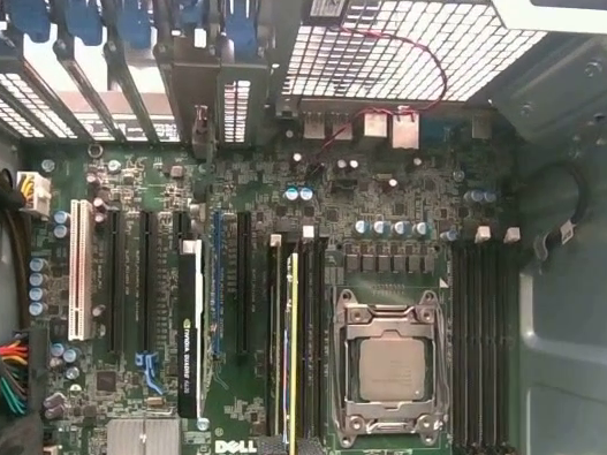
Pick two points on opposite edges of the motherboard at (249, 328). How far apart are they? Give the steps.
Actual size ≈ 30.4 cm
Edge pixels: (51, 333), (515, 322)
Size in pixels = √((515 - 51)² + (333 - 322)²) = 464 px
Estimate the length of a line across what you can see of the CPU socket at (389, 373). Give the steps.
Actual size ≈ 8.3 cm
Edge pixels: (389, 305), (389, 433)
Size in pixels = 433 - 305 = 128 px
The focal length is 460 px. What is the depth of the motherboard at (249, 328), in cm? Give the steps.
Depth = focal length × actual size / size in pixels = 460 × 30.4 / 464 = 30.1 cm
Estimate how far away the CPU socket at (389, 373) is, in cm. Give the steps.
Depth = focal length × actual size / size in pixels = 460 × 8.3 / 128 = 29.8 cm
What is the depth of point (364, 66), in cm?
23.0
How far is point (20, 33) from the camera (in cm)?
18.1
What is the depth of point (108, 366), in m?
0.290
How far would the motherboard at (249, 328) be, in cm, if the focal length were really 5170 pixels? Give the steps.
Depth = focal length × actual size / size in pixels = 5170 × 30.4 / 464 = 338.7 cm
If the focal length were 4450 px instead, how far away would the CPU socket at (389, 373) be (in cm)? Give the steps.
Depth = focal length × actual size / size in pixels = 4450 × 8.3 / 128 = 288.6 cm
